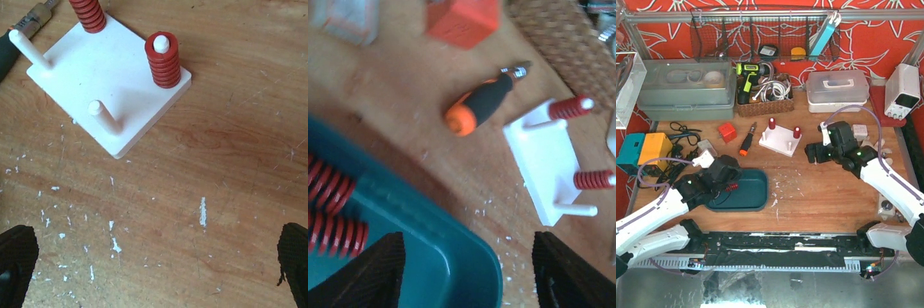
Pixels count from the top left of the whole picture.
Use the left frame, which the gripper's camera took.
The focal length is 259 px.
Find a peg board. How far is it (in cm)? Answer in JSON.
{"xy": [114, 82], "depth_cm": 28.4}
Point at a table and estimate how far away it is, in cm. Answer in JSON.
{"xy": [243, 162], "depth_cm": 25.5}
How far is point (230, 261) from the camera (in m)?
0.230
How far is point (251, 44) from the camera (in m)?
0.292
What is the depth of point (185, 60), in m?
0.298
